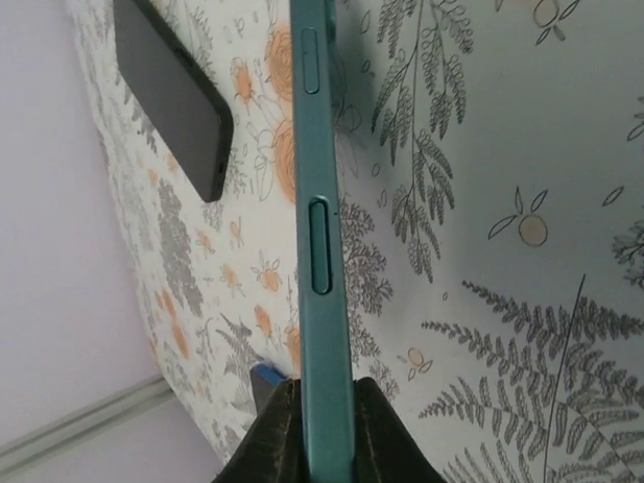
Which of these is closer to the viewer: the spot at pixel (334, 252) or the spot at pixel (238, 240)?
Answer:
spot at pixel (334, 252)
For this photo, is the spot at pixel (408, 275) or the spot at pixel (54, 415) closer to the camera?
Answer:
spot at pixel (408, 275)
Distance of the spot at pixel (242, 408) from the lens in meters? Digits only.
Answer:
0.36
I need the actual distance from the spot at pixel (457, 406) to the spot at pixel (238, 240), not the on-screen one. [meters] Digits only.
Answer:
0.16
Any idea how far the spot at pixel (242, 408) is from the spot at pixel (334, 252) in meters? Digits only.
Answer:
0.32
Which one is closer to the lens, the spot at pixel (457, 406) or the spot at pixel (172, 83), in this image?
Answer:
spot at pixel (457, 406)
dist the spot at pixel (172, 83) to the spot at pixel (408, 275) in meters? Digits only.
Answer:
0.18
